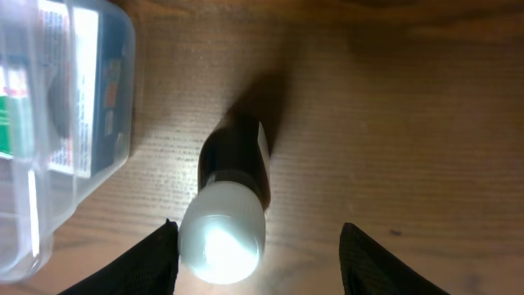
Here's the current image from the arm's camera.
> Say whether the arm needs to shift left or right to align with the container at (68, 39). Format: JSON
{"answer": "left"}
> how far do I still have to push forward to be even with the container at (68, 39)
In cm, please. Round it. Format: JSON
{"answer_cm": 8}
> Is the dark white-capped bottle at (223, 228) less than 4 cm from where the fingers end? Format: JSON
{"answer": true}
